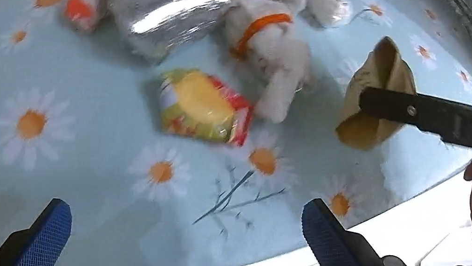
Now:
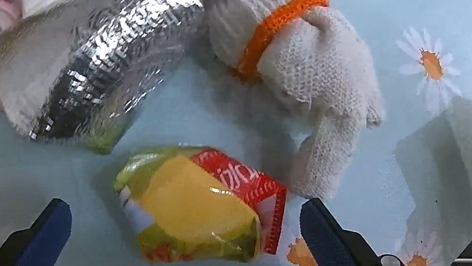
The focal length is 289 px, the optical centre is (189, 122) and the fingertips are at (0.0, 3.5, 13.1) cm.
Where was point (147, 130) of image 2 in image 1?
[178, 64]
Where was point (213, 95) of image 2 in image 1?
[218, 59]
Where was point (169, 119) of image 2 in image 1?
[192, 62]
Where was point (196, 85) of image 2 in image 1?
[211, 51]
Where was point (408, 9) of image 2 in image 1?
[353, 48]
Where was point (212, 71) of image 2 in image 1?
[221, 46]
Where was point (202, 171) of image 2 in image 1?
[210, 83]
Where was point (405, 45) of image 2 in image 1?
[343, 66]
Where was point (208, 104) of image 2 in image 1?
[215, 62]
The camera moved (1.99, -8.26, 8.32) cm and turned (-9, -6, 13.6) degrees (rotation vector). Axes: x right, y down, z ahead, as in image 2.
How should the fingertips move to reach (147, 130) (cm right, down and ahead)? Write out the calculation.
In image 1: (178, 64)
Lens distortion: small
Without the rotation = (178, 64) rotated by (9, 6, -13.6) degrees = (189, 16)
Shift in y = 16 - 130 = -114 px
Pixels from centre = 16 - 122 = -106 px
Depth = (focal length × move down - pixels from centre × move ahead) / shift = (289 × (-8.26) - (-106) × 8.32) / (-114) = (-2387.14 - (-881.92)) / (-114) = -1505.22 / (-114) = 13.2 cm
Right of the camera = (x - centre x) × depth / focal length = (147 - 189) × 13.2 / 289 = -1.9 cm
Down from the camera = (y - centre y) × depth / focal length = (130 - 122) × 13.2 / 289 = 0.4 cm
From the fingertips = (right, down, depth) - fingertips = (-1.9, 0.4, 13.2) - (0.0, 3.5, 13.1) = (-1.9, -3.1, 0.1) cm
Between the fingers? no
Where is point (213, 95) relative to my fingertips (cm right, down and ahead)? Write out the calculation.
In image 1: (218, 59)
Lens distortion: small
Without the rotation = (218, 59) rotated by (9, 6, -13.6) degrees = (229, -1)
Shift in y = -1 - 95 = -96 px
Pixels from centre = -1 - 122 = -123 px
Depth = (focal length × move down - pixels from centre × move ahead) / shift = (289 × (-8.26) - (-123) × 8.32) / (-96) = (-2387.14 - (-1023.36)) / (-96) = -1363.78 / (-96) = 14.2 cm
Right of the camera = (x - centre x) × depth / focal length = (213 - 189) × 14.2 / 289 = 1.2 cm
Down from the camera = (y - centre y) × depth / focal length = (95 - 122) × 14.2 / 289 = -1.3 cm
From the fingertips = (right, down, depth) - fingertips = (1.2, -1.3, 14.2) - (0.0, 3.5, 13.1) = (1.2, -4.8, 1.1) cm
Between the fingers? no
